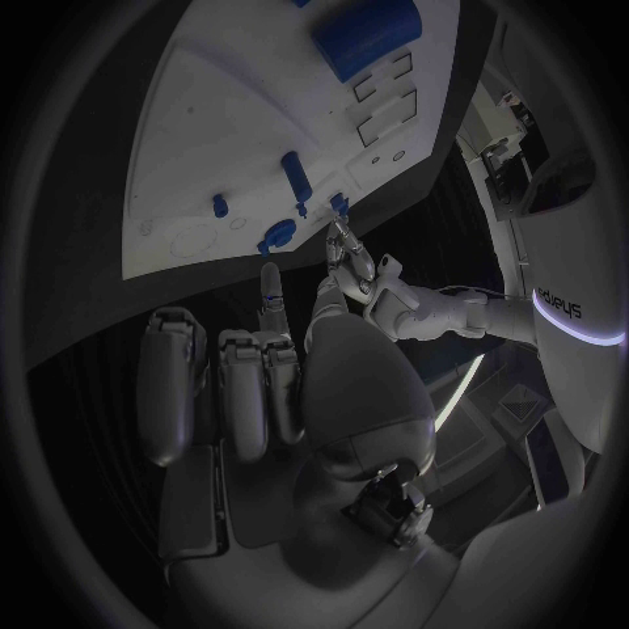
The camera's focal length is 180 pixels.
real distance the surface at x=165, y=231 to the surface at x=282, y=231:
184 millimetres
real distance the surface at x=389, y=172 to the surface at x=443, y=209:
1262 millimetres
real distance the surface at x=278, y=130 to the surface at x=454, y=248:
1527 millimetres
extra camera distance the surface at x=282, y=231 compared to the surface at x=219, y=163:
181 millimetres
